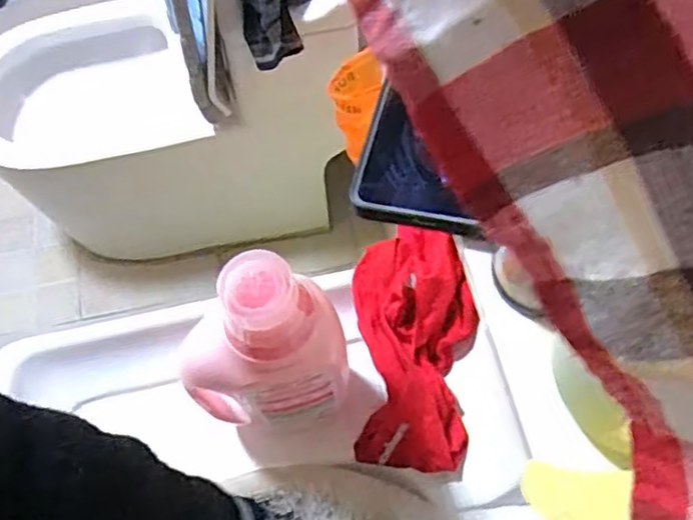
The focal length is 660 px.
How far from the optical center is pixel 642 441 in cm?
15.5

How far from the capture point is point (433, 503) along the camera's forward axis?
0.562m

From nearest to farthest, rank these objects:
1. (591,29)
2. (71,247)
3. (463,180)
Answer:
(591,29)
(463,180)
(71,247)

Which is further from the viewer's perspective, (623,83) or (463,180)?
(463,180)

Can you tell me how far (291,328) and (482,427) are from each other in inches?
10.08

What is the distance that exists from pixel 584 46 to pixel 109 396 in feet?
1.943

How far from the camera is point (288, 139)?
47.14 inches

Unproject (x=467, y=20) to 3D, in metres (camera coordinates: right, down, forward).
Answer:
(0.019, -0.038, 0.105)

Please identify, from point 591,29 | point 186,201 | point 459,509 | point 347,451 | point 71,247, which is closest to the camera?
point 591,29

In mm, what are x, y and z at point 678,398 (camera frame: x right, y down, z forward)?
(69, 29, 137)

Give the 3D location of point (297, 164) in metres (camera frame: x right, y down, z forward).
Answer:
(-0.093, -0.184, 1.275)

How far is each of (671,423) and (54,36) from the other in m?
1.363

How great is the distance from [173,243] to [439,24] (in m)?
1.378

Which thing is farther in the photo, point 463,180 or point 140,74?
point 140,74

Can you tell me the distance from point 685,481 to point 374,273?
46.1cm

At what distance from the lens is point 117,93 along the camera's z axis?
1.347 m

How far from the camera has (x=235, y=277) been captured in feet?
1.293

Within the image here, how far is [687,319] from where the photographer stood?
4.71 inches

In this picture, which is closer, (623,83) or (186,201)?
(623,83)

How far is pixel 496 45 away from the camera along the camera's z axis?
10.8 centimetres

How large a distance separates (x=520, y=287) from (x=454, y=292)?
0.255 metres

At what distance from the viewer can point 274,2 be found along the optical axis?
903 mm

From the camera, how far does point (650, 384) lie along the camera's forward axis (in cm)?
14.0
